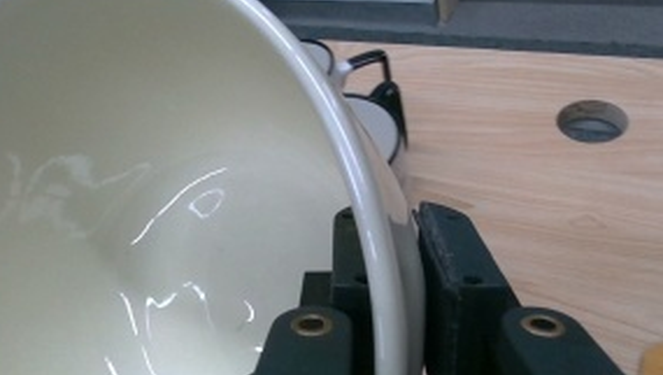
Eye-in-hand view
### What is the distance between the camera and the bowl at <117, 213>? Give it in centimeters.
approx. 17.2 cm

### What is the distance between the camera and the surface at <240, 313>? Give it in centimeters.
approx. 15.5 cm

### What is the distance between the camera and the surface at <538, 85>? Give it in centimeters.
approx. 41.2 cm

### What is the distance between the camera and the surface at <612, 103>? Give it in centimeters.
approx. 37.9 cm

### What is the distance between the camera and the surface at <536, 178>? Give it in centimeters.
approx. 34.6 cm

